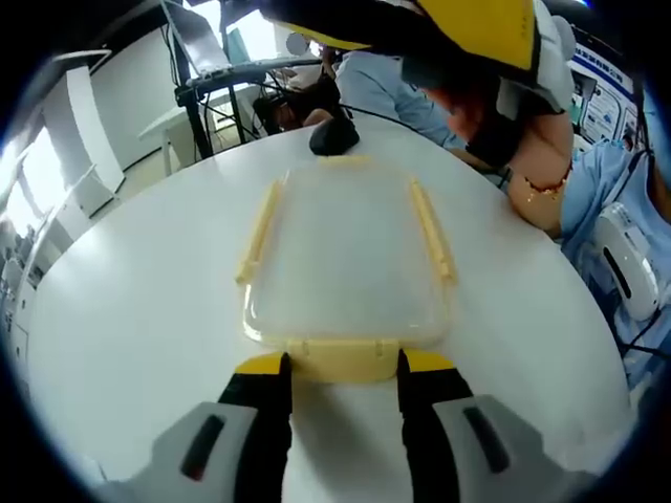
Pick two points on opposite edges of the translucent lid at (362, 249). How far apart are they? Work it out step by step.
Actual span ≈ 14.4 cm
Endpoints: (256, 249), (431, 249)
Apparent span = 431 − 256 = 175 px
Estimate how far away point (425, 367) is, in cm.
8.4
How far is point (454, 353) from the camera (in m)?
0.116
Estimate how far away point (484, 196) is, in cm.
21.7
